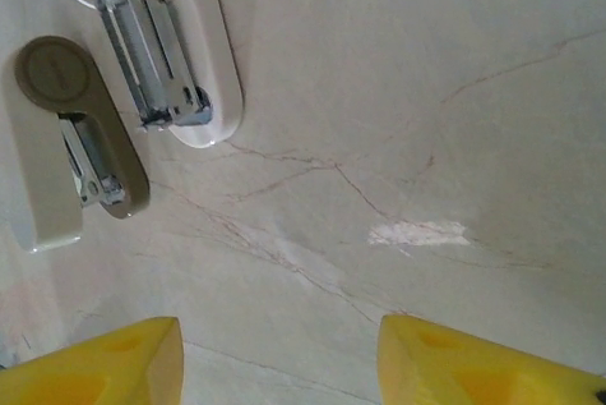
Distance from the fingertips to the white stapler at (163, 13): 7.6 centimetres.
Distance from the fingertips to the olive-grey stapler at (73, 146): 10.6 centimetres.
